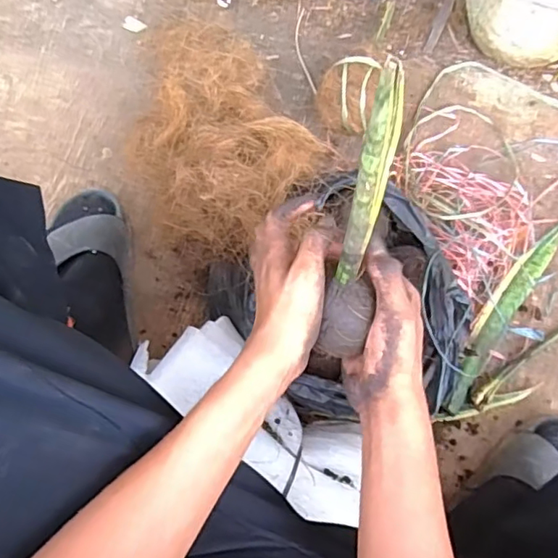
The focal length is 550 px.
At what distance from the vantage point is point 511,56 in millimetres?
820

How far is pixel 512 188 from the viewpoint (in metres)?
0.74

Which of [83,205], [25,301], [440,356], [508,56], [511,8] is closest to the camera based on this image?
[25,301]

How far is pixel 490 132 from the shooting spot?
0.80 m

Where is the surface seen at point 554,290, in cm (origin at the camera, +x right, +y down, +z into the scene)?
(34.5, 1.3, 71.7)

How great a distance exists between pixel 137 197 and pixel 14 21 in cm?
42.2

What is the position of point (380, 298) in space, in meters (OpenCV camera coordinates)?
(0.068, 0.012, 0.375)

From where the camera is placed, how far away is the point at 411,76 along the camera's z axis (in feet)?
2.67

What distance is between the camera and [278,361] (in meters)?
0.37

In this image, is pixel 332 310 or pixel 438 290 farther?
pixel 438 290

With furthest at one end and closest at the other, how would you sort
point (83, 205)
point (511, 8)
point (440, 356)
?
point (511, 8) > point (83, 205) > point (440, 356)

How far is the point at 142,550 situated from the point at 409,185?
55.6 centimetres

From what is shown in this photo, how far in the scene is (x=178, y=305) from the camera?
671mm

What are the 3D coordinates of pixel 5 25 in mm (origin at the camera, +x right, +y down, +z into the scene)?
(-454, -421, 850)

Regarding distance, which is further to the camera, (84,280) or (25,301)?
(84,280)

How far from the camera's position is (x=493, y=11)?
2.513ft

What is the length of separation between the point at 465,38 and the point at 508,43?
91mm

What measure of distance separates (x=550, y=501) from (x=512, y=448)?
114 millimetres

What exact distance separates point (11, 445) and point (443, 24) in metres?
0.87

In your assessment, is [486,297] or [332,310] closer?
[332,310]

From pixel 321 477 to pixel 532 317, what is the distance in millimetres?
347

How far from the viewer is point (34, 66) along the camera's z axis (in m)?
0.81

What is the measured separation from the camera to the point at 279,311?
377mm
